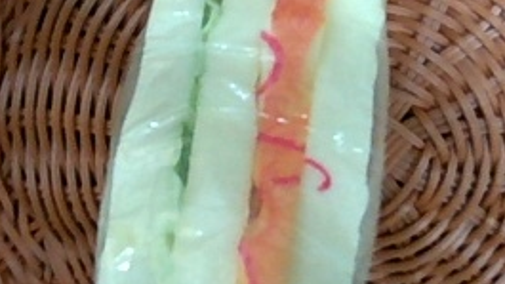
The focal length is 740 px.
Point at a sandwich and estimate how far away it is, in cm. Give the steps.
Position in the image: (241, 229)
Opposite edges: (109, 173), (379, 192)
Span in pixels = sqrt((379 - 109)^2 + (192 - 173)^2) = 271 px
True span ≈ 5.1 cm
Depth = focal length * true span / span in pixels = 740 * 5.1 / 271 = 13.9 cm
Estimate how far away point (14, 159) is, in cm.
23.2
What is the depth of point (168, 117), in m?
0.142
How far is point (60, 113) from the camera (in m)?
0.226
